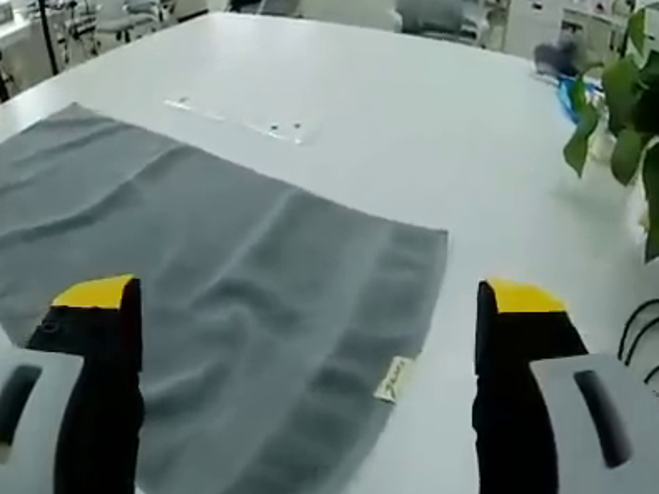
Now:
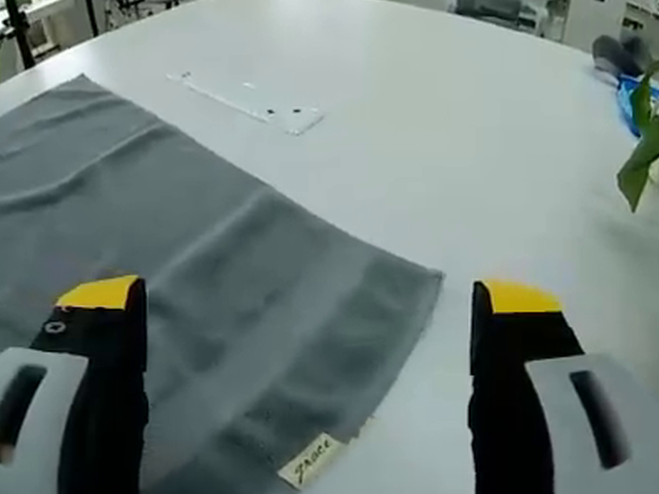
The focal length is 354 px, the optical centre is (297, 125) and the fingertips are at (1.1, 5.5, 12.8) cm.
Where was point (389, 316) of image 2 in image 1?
[417, 265]
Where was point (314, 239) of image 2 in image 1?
[344, 220]
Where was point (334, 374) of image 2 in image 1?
[390, 312]
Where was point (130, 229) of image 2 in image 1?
[181, 236]
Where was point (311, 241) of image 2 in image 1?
[341, 222]
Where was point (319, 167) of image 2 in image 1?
[330, 168]
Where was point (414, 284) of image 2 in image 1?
[429, 241]
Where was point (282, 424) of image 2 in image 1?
[365, 356]
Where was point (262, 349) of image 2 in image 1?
[330, 306]
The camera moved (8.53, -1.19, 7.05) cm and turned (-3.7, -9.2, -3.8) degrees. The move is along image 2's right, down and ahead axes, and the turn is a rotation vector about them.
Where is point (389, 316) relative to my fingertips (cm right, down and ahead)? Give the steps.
In image 1: (417, 265)
Lens distortion: large, but it mostly cancels out here
With the camera's turn undone = (417, 265) rotated by (3.7, 9.2, 3.8) degrees = (471, 257)
Disparity in x = 471 − 389 = 82 px
Pixels from centre = 471 − 297 = 174 px
Depth = (focal length × move right − pixels from centre × move ahead) / disparity = (354 × 8.53 − 174 × 7.05) / 82 = (3019.62 − 1226.7) / 82 = 1792.92 / 82 = 21.9 cm
Right of the camera ≈ 6.5 cm
Down from the camera ≈ 13.6 cm
From the fingertips = (right, down, depth) − fingertips = (6.5, 13.6, 21.9) − (1.1, 5.5, 12.8) = (5.4, 8.1, 9.1) cm
Between the fingers? no
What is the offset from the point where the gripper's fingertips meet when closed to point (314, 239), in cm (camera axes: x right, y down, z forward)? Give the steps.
In image 1: (344, 220)
Lens distortion: small
With the camera's turn undone = (344, 220) rotated by (3.7, 9.2, 3.8) degrees = (397, 203)
Disparity in x = 397 − 314 = 83 px
Pixels from centre = 397 − 297 = 100 px
Depth = (focal length × move right − pixels from centre × move ahead) / disparity = (354 × 8.53 − 100 × 7.05) / 83 = (3019.62 − 705) / 83 = 2314.62 / 83 = 27.9 cm
Right of the camera ≈ 1.4 cm
Down from the camera ≈ 9.4 cm
From the fingertips = (right, down, depth) − fingertips = (1.4, 9.4, 27.9) − (1.1, 5.5, 12.8) = (0.3, 3.9, 15.1) cm
Between the fingers? no
